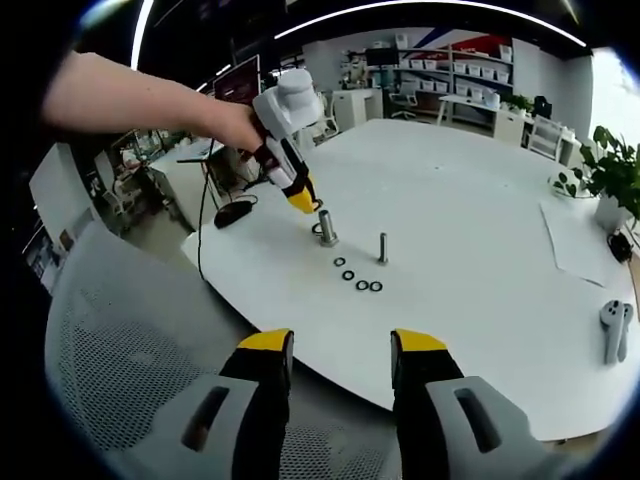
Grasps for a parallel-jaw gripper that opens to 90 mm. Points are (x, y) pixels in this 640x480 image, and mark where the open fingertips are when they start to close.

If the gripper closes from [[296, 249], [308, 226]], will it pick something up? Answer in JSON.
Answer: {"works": false, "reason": "misses"}

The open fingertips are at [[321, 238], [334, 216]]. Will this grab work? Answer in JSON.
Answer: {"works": true}

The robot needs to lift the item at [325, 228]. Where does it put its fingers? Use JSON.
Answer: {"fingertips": [[316, 230], [337, 225]]}

